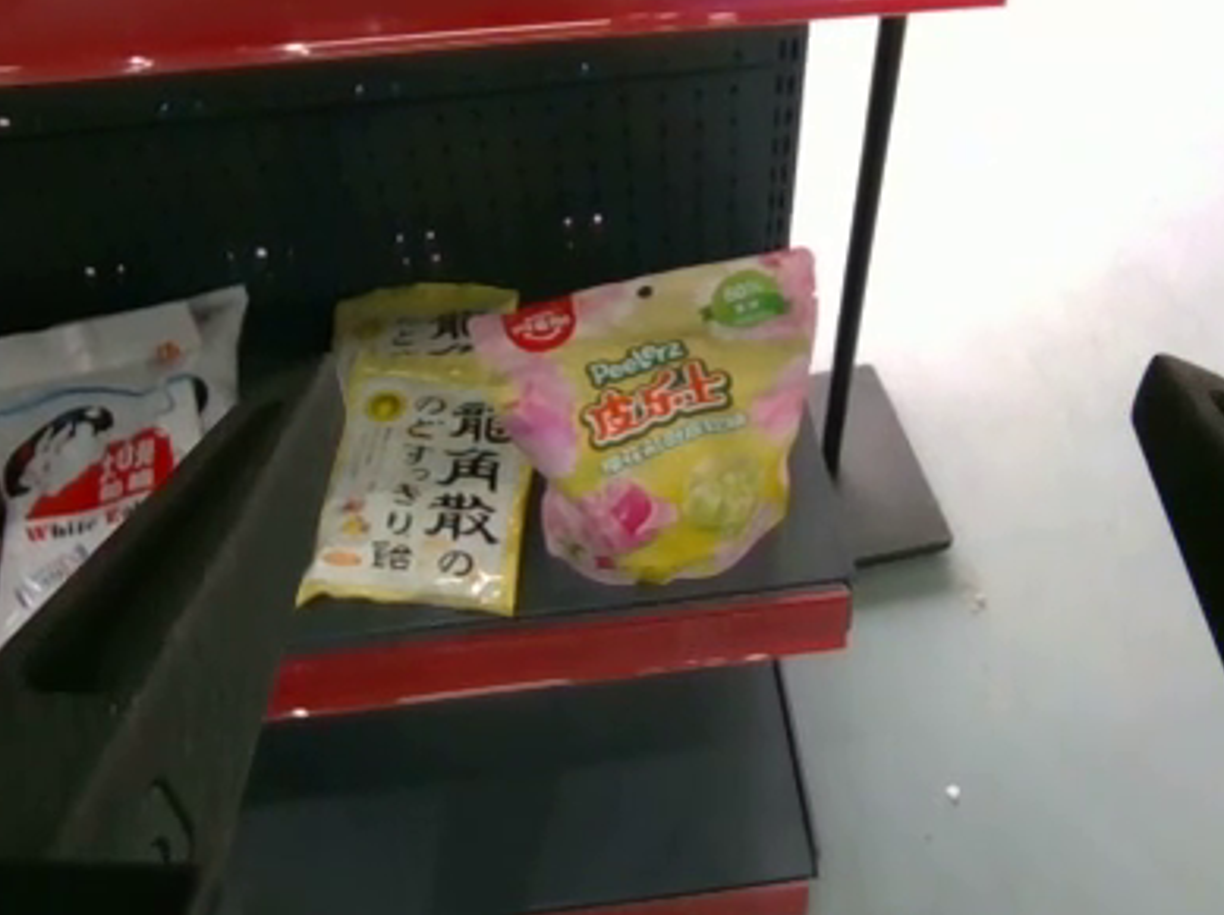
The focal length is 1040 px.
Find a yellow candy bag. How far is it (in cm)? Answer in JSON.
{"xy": [652, 369], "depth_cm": 53.3}
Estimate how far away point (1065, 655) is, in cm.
117.7
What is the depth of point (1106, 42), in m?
1.776
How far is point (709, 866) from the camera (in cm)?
91.0
